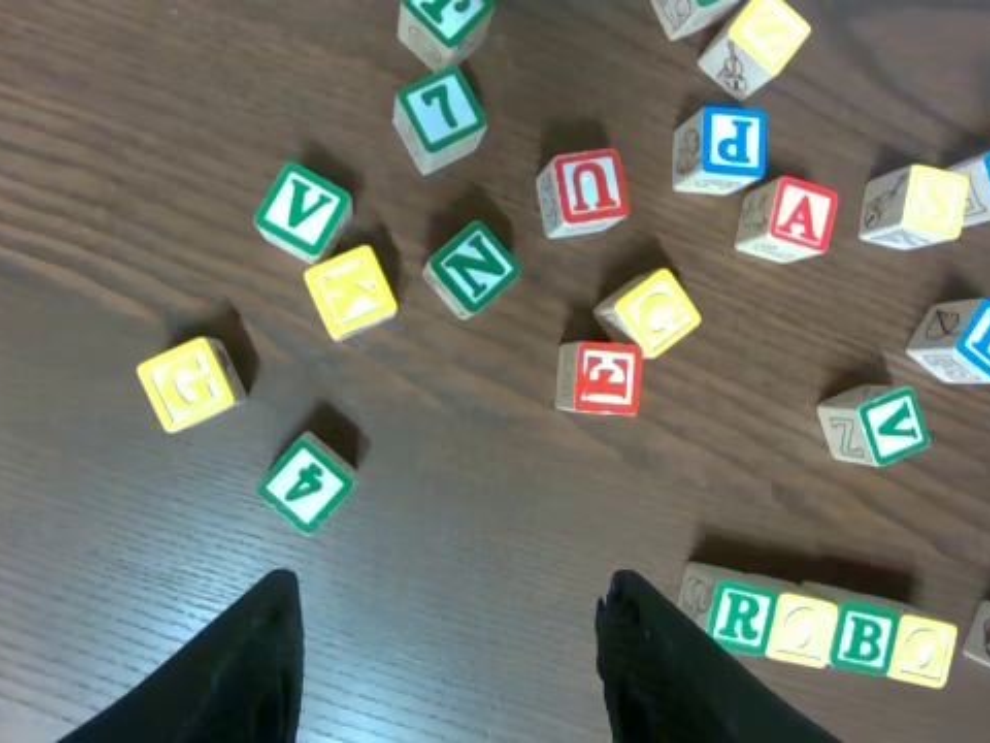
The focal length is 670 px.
How far from the tips of my gripper is the pale yellow-faced cube at 347,279?
A. 19.7 centimetres
B. 9.5 centimetres
A
How far is the yellow cube at 190,382 from me, looking through this camera?
A. 26.7 centimetres
B. 109.3 centimetres
C. 13.2 centimetres
D. 54.1 centimetres
A
State whether the yellow cube at 190,382 appears left or right of the gripper.
A. right
B. left
B
